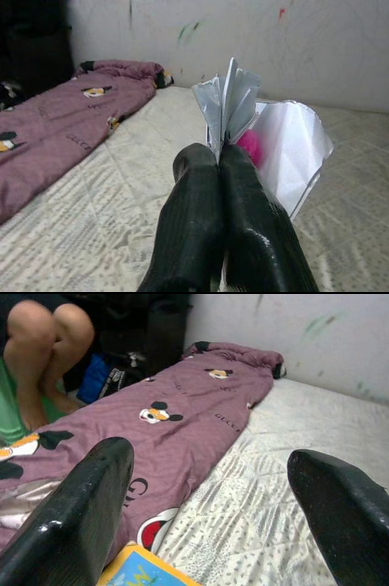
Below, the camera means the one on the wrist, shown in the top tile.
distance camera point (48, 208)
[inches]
21.9 in

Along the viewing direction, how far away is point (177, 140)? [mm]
834 mm

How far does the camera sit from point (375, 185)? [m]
0.668 m

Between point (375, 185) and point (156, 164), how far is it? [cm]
60.8 cm

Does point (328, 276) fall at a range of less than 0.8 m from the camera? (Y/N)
Y

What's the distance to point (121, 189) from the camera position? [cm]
61.8 cm

